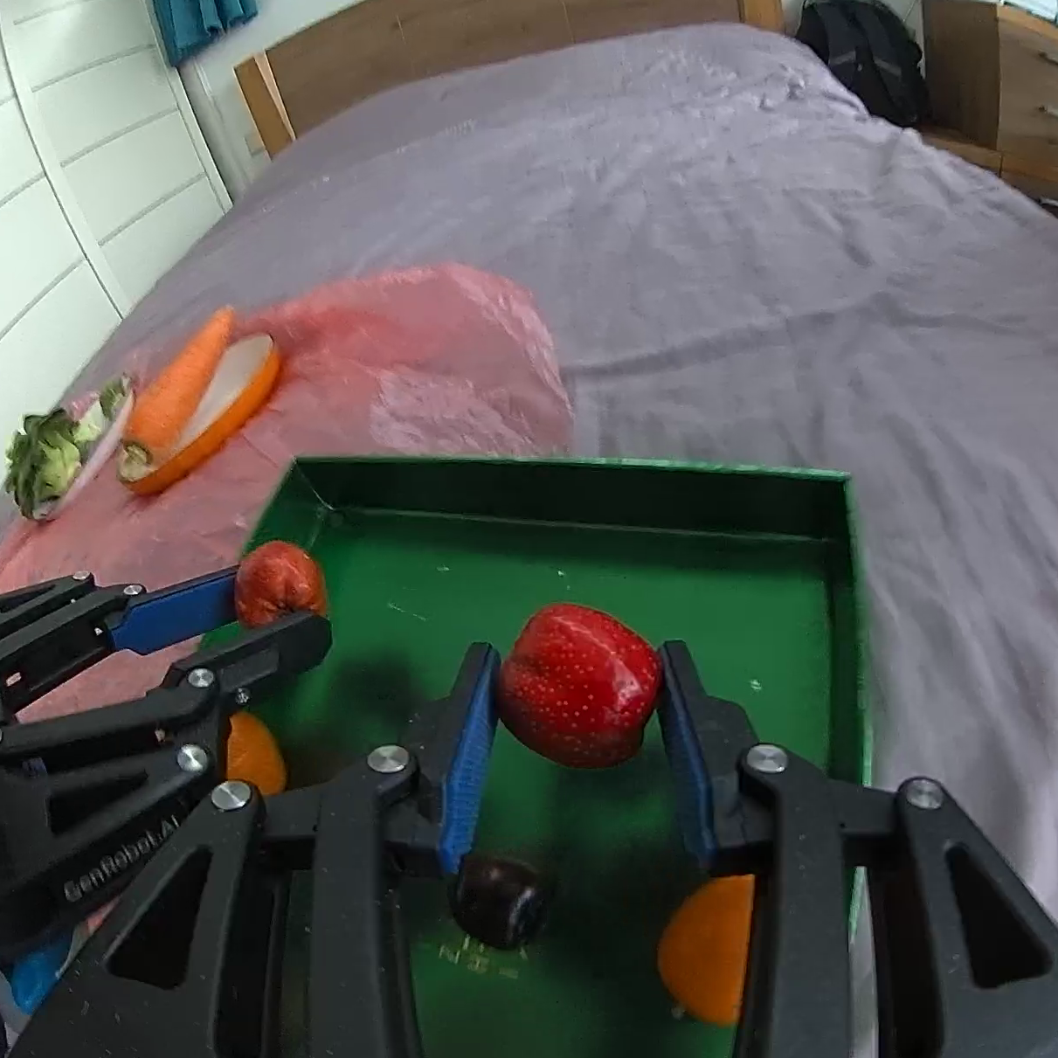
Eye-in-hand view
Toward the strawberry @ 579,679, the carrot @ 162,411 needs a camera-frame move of 0.312 m to the right, 0.112 m down and 0.210 m back.
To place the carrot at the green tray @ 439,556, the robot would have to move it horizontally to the right in the image.
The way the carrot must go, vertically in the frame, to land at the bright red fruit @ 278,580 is down.
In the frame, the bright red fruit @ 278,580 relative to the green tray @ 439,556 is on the left.
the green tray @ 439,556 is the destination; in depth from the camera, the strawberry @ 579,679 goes farther
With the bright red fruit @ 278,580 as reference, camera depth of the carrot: farther.
